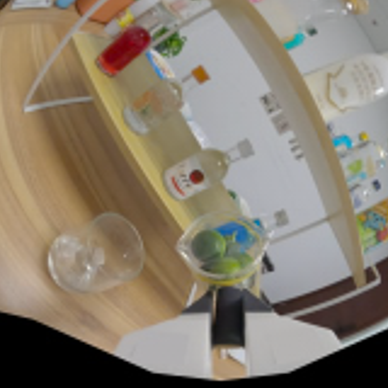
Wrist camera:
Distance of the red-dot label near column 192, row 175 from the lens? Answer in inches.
approx. 8.3 in
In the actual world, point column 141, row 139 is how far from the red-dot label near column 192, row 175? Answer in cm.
approx. 7.3 cm
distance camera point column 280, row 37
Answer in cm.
approx. 14.9 cm
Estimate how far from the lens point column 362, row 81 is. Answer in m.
approx. 0.125 m
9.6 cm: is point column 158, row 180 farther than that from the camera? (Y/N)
Y
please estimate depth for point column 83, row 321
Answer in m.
approx. 0.211 m
